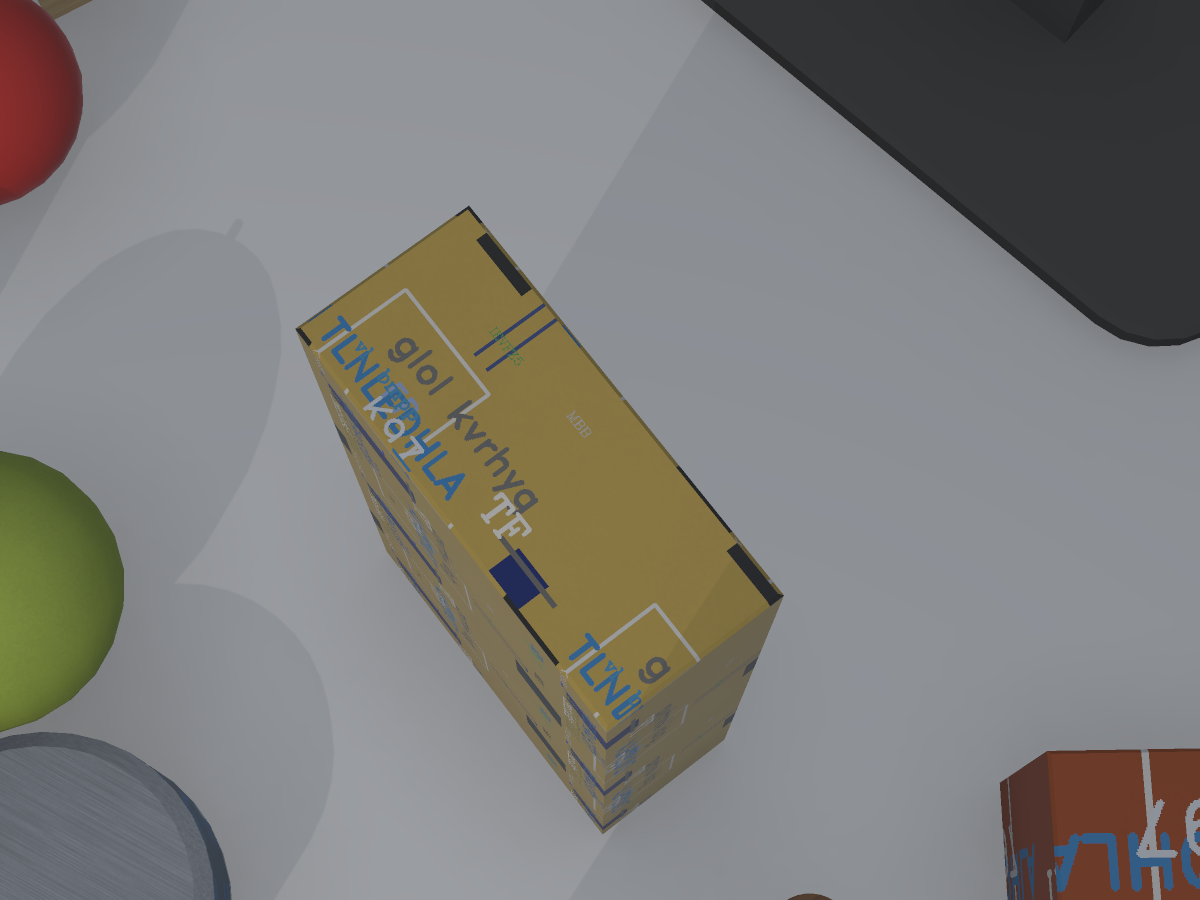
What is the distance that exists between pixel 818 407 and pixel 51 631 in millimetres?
207

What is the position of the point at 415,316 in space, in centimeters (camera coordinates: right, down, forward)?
(-3.4, -2.4, 39.6)

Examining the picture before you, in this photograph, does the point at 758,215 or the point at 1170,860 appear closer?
the point at 1170,860

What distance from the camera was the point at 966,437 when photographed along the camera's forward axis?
1.905 feet

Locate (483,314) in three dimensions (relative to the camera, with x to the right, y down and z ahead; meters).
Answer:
(-0.021, -0.025, 0.396)

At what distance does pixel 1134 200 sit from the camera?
58.8 centimetres

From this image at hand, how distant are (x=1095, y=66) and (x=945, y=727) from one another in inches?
7.36

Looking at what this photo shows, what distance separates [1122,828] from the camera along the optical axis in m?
0.492

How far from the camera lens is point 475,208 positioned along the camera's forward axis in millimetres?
598

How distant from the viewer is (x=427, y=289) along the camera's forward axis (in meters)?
0.397

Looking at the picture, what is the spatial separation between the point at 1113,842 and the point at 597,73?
255mm

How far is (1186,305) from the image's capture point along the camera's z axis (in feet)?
1.903

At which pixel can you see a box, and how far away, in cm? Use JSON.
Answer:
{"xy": [541, 517], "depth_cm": 38.6}

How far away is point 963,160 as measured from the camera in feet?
1.939

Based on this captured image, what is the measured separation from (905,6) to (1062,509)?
0.146 metres

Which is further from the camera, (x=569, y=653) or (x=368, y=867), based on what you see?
(x=368, y=867)

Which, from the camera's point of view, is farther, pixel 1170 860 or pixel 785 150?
pixel 785 150

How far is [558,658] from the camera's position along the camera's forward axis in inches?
14.92
